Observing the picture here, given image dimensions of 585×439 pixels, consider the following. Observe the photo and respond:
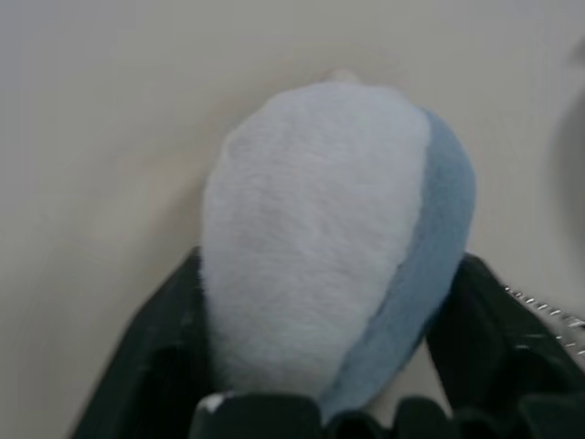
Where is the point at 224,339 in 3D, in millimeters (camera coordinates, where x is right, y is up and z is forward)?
(-12, -22, 66)

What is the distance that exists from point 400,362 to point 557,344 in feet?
0.088

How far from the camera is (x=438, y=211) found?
2.71 inches

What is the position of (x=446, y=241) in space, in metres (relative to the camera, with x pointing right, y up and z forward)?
(0.030, -0.004, 0.069)

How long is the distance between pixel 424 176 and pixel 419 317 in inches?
1.07

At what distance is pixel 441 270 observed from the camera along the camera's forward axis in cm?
6.9

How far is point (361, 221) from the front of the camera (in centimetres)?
6.3

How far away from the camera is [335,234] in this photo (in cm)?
6.2

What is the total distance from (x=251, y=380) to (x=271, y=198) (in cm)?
3.2

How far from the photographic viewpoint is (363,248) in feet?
0.203

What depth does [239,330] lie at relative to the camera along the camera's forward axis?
0.210ft

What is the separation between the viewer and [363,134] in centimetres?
6.9

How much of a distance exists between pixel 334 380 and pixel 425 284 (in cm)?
2.4

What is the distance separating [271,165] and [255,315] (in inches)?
1.07

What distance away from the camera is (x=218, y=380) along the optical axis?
0.067 meters

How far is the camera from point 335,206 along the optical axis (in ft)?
0.206

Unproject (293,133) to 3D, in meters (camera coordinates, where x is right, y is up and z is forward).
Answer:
(0.000, 0.017, 0.069)

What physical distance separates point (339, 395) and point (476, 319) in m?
0.029
